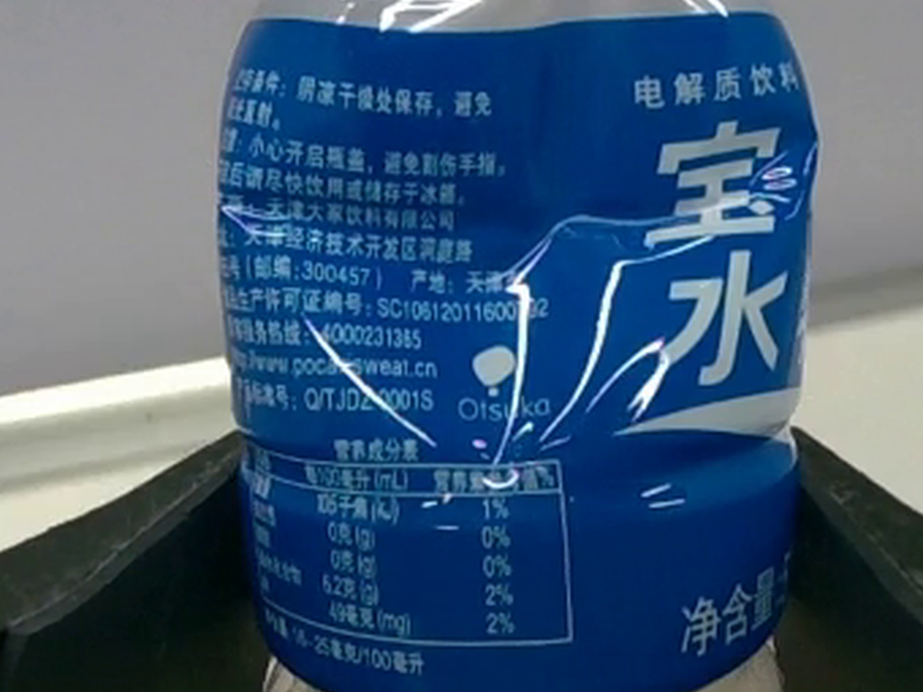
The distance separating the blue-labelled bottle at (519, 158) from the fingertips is 5.7 cm.
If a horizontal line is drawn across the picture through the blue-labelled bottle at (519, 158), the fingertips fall below it.
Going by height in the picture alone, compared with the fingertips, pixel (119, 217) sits higher.
